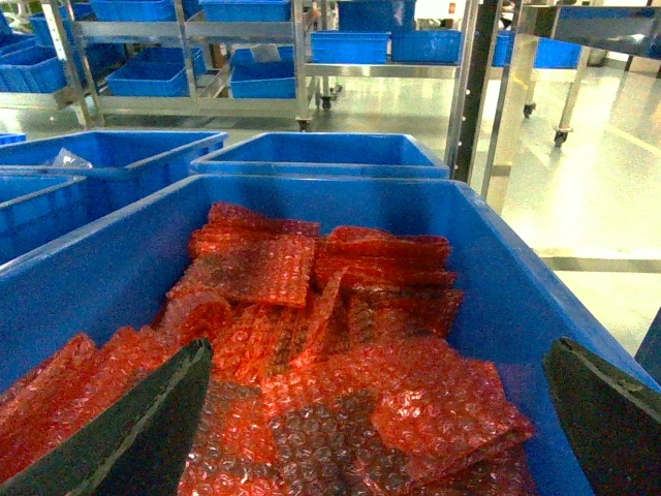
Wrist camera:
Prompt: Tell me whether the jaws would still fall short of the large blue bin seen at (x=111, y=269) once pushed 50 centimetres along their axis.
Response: Nope

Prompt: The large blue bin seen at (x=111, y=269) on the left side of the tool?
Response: Yep

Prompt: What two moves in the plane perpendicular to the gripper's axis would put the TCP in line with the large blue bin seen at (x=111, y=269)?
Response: 20.3 centimetres left, 11.3 centimetres down

